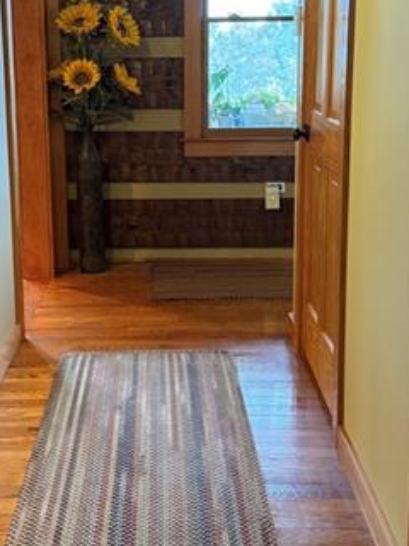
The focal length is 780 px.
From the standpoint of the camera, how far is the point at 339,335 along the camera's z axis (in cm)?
261

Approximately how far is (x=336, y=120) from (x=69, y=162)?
2.36 m

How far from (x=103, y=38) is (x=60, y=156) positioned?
73 centimetres

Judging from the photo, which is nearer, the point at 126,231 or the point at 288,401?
the point at 288,401

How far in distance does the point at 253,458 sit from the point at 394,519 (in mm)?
637

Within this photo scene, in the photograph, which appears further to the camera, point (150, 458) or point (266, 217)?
point (266, 217)

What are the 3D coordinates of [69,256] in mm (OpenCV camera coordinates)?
(-827, -104, 4745)

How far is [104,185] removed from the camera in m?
4.69

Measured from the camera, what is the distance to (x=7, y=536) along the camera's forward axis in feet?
7.19

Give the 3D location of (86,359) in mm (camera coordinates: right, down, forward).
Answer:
(-512, 364, 3397)

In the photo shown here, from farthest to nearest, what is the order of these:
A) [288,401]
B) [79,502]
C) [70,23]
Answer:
[70,23] > [288,401] > [79,502]

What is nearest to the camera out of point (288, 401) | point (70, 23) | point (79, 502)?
point (79, 502)

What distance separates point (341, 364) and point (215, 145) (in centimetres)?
233

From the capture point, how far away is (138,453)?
2.62 meters

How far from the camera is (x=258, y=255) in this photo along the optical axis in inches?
191

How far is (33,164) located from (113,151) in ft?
1.64

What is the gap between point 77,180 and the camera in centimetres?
462

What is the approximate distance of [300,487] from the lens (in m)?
2.47

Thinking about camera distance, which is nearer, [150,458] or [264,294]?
[150,458]

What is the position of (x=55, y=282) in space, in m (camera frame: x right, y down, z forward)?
(-0.86, 0.05, 4.49)

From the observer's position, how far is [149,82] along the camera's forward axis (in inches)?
179

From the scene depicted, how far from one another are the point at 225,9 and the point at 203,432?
2.73 m

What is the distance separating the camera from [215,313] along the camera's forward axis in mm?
3985
